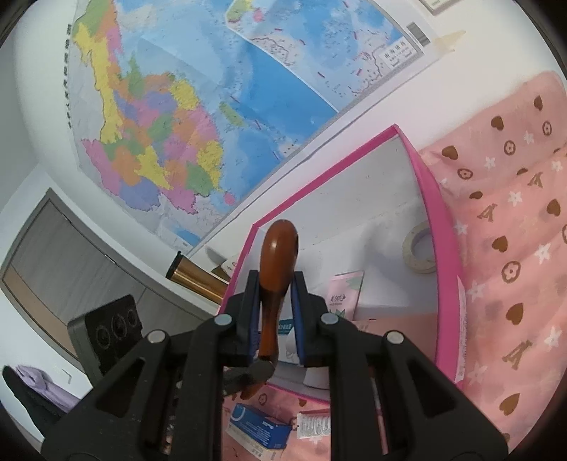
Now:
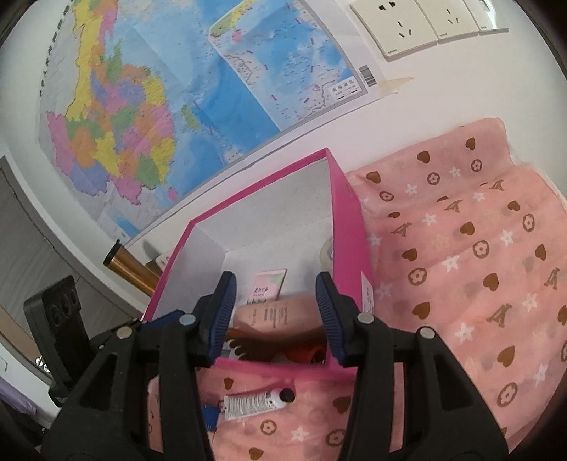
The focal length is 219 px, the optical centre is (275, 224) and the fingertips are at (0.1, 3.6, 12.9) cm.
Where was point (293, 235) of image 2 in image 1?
[368, 230]
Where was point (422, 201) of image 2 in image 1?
[502, 176]
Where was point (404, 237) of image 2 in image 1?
[491, 222]
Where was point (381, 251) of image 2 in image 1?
[468, 241]
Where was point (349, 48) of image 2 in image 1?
[388, 6]
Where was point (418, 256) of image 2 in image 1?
[509, 245]
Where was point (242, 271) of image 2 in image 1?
[314, 274]
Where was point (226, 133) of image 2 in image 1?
[276, 124]
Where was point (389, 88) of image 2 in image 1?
[445, 46]
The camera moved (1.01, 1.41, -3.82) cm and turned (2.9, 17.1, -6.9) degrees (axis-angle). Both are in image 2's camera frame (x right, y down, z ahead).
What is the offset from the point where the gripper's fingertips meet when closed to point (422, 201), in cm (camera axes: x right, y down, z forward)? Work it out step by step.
Match in image 1: (502, 176)
Lens distortion: too large to triangulate
Depth by eye ≈ 25.1 cm
Right of the camera ≈ 20.2 cm
Down from the camera ≈ -3.1 cm
From the fingertips = (right, down, depth) − fingertips = (20.2, -3.1, 25.1) − (0.1, 3.6, 12.9) = (20.1, -6.7, 12.2) cm
If I closed now, would that point be between the fingertips? no
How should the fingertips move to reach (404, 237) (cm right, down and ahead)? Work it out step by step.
Match in image 1: (491, 222)
Lens distortion: too large to triangulate
Depth by eye ≈ 23.3 cm
Right of the camera ≈ 15.7 cm
Down from the camera ≈ 1.6 cm
From the fingertips = (right, down, depth) − fingertips = (15.7, 1.6, 23.3) − (0.1, 3.6, 12.9) = (15.6, -2.0, 10.4) cm
If I closed now, would that point be between the fingertips? no
